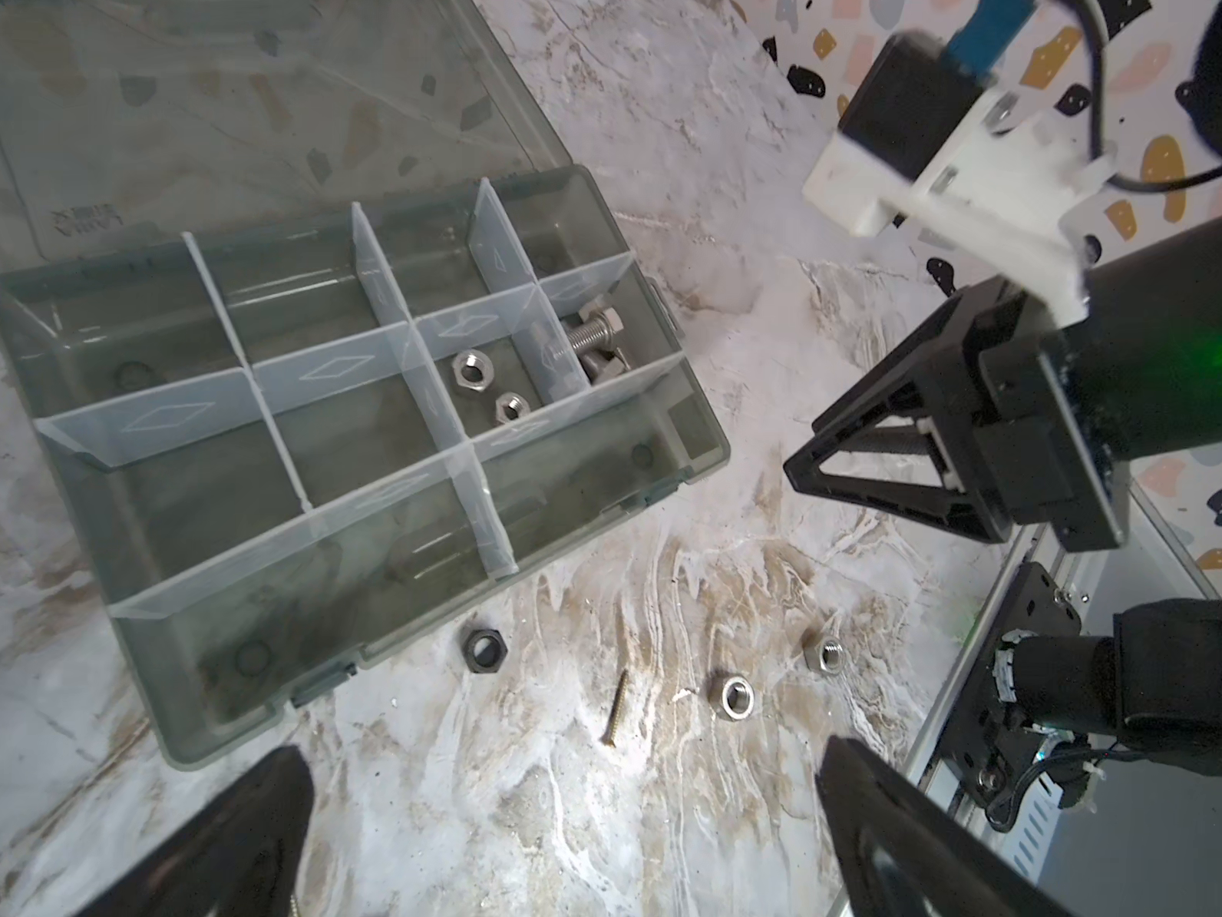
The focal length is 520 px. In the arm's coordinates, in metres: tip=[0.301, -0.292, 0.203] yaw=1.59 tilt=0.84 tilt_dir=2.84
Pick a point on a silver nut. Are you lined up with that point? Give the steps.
Silver nut: pixel (473, 373)
Going straight down, the gripper lands at: (437, 707)
Offset right in the picture ≈ 0.007 m
Offset up in the picture ≈ 0.176 m
Picture right, in the arm's axes = (cos(yaw), sin(yaw)) = (cos(1.59), sin(1.59)) = (-0.019, 1.000)
Picture up, in the arm's axes = (-sin(yaw), cos(yaw)) = (-1.000, -0.019)
Move = offset right × picture right + offset up × picture up = 0.007 × (-0.019, 1.000) + 0.176 × (-1.000, -0.019) = (-0.176, 0.004) m
Goal = tip + move = (0.301, -0.292) + (-0.176, 0.004) = (0.125, -0.288) m
Distance to move = √((-0.176)² + 0.004²) = 0.176 m
Lined up (within 0.02 m)? 0.176 ≥ 0.02, so no
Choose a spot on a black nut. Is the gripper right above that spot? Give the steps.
Black nut: pixel (483, 648)
Going straight down, the gripper lands at: (437, 707)
Offset right in the picture ≈ 0.023 m
Offset up in the picture ≈ 0.027 m
Picture right, in the arm's axes = (cos(yaw), sin(yaw)) = (cos(1.59), sin(1.59)) = (-0.019, 1.000)
Picture up, in the arm's axes = (-sin(yaw), cos(yaw)) = (-1.000, -0.019)
Move = offset right × picture right + offset up × picture up = 0.023 × (-0.019, 1.000) + 0.027 × (-1.000, -0.019) = (-0.027, 0.022) m
Goal = tip + move = (0.301, -0.292) + (-0.027, 0.022) = (0.274, -0.270) m
Distance to move = √((-0.027)² + 0.022²) = 0.035 m
Lined up (within 0.02 m)? 0.035 ≥ 0.02, so no
